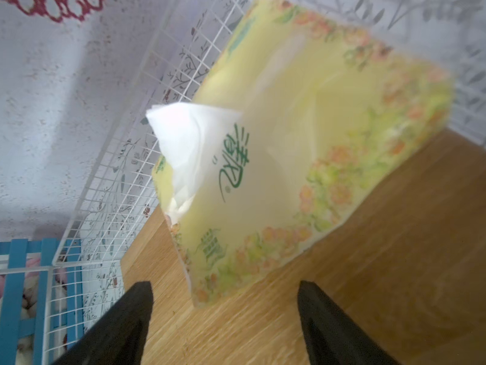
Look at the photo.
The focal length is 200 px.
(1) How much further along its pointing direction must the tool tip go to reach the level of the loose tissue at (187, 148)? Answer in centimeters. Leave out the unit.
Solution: 4.6
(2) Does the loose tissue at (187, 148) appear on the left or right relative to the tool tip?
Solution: left
